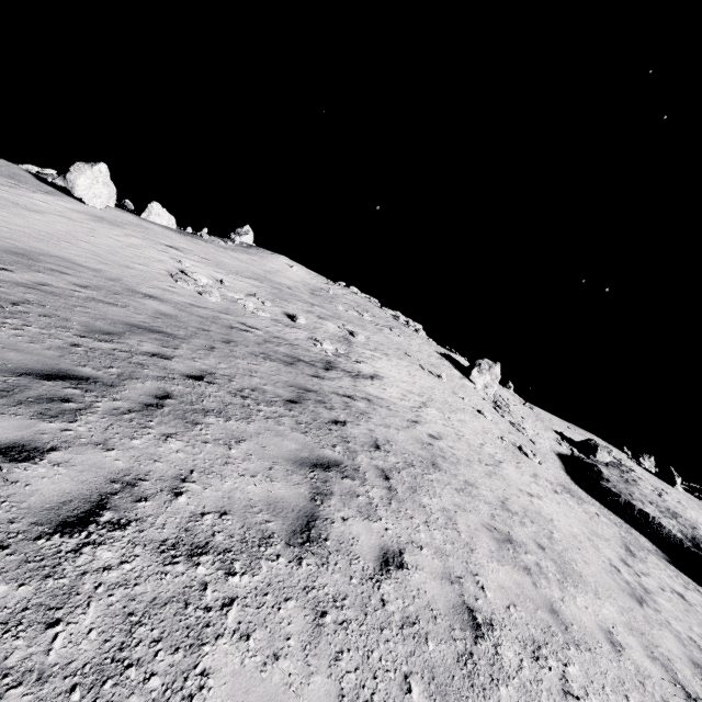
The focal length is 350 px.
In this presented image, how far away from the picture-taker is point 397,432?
10.2m

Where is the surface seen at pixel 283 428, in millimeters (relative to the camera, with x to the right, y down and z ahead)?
(-1252, 1435, 6516)

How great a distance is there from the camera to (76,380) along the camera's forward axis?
16.3ft

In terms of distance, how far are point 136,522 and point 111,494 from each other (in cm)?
42

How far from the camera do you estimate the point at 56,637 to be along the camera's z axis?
2104 mm

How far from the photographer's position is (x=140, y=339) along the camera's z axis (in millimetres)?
7688

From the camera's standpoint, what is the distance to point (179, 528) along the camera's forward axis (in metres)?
3.28

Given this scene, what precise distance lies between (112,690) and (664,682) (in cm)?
715

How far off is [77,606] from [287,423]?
14.9ft

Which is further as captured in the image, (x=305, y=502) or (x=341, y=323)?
(x=341, y=323)

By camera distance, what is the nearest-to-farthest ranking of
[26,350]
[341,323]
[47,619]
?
[47,619] → [26,350] → [341,323]

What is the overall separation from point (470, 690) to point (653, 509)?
90.3 feet

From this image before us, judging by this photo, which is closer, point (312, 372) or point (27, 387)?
point (27, 387)

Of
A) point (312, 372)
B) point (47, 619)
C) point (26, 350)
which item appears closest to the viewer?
point (47, 619)

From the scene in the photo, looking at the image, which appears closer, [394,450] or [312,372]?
[394,450]

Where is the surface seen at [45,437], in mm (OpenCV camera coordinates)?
(-3157, 890, 3627)

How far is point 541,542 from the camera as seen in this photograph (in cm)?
800

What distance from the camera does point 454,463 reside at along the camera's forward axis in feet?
34.5

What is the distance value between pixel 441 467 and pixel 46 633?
8451 mm

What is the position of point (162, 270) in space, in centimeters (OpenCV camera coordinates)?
(-883, -379, 1648)

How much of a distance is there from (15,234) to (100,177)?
10677mm

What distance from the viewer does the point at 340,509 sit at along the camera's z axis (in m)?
4.85

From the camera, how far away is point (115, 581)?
8.41 ft
